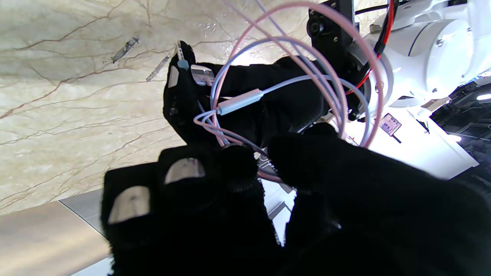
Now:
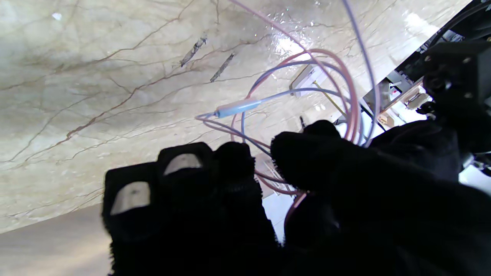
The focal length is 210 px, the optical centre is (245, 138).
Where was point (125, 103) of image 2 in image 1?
[50, 95]
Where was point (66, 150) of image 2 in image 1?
out of view
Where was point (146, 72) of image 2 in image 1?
[74, 65]
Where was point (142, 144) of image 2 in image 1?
[72, 142]
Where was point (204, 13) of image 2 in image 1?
[134, 15]
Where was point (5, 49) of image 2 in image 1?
out of view
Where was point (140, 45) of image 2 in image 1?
[66, 38]
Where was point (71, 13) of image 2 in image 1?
out of view
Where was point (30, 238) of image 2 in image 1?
out of view
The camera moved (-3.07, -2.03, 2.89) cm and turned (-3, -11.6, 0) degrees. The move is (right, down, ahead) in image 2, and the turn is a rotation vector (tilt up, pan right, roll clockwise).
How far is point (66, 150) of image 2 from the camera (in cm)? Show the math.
Match in image 1: out of view, so can't triangulate
Depth by eye ≈ 24.5 cm
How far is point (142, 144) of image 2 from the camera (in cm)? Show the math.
Match in image 1: (72, 142)
Lens distortion: small
With the camera's turn undone = (72, 142) rotated by (3, 11.6, 0) degrees = (134, 131)
Parallax in y = 131 - 144 = -13 px
Pixels from centre = 131 - 138 = -7 px
Depth = (focal length · move down - pixels from centre · move ahead) / parallax = (210 · (-2.03) - (-7) · 2.89) / (-13) = (-426.3 - (-20.23)) / (-13) = -406.07 / (-13) = 31.2 cm
